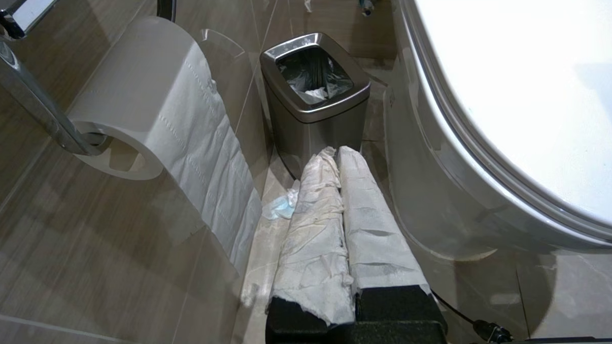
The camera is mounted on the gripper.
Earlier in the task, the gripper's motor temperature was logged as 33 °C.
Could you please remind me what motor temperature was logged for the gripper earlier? 33 °C
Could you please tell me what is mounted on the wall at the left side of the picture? A roll of toilet paper
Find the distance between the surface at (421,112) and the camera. approximately 48.0 centimeters
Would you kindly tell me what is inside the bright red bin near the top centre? The bin is not red but a metallic grey-brown, and it has a liner with some white waste inside.
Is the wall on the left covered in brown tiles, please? Yes, the wall on the left is covered in brown tiles.
